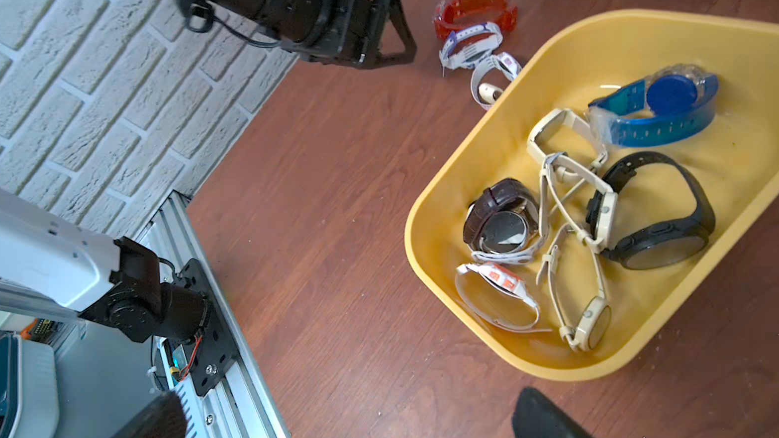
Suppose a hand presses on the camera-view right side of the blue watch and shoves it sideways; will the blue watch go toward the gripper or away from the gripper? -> toward the gripper
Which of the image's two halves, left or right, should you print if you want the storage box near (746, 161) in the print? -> right
